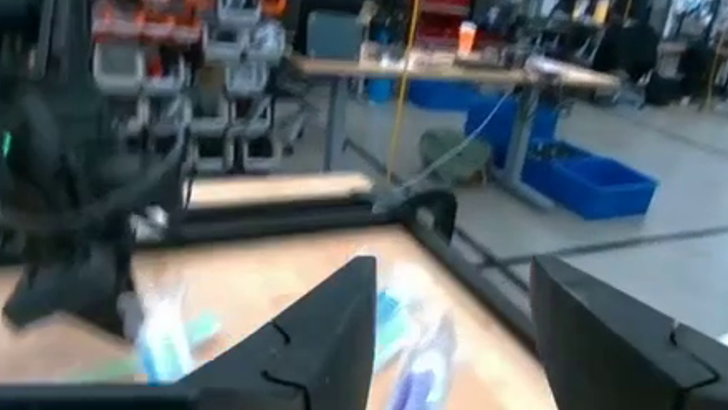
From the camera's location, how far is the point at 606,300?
8.0 cm

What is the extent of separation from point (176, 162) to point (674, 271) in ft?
8.65

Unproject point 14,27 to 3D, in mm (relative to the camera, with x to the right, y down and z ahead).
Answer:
(-201, -103, 316)

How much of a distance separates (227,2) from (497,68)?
1.31m

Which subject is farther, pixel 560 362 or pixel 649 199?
pixel 649 199

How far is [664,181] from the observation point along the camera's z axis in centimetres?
365.7

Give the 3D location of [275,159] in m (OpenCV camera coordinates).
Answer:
(-0.379, -0.199, 2.346)

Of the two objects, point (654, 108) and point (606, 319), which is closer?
point (606, 319)

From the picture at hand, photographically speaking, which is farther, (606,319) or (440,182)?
(440,182)

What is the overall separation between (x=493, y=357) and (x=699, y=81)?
5930 mm

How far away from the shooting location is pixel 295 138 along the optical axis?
130.25 inches

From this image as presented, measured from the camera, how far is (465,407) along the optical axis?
0.43 metres

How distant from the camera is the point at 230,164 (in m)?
2.21

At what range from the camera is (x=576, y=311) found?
82 millimetres

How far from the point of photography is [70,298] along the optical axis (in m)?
0.32

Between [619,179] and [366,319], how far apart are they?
337.8cm

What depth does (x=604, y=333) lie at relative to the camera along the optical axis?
0.07m

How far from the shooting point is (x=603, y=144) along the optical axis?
4.23 m

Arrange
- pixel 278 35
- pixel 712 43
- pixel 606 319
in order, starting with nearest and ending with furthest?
1. pixel 606 319
2. pixel 278 35
3. pixel 712 43

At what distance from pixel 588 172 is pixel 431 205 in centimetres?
272.6

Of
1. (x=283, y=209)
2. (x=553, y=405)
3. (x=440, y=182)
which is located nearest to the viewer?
(x=553, y=405)

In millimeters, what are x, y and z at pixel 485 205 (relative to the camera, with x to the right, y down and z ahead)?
(684, 3, 2956)

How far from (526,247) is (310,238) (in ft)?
6.78
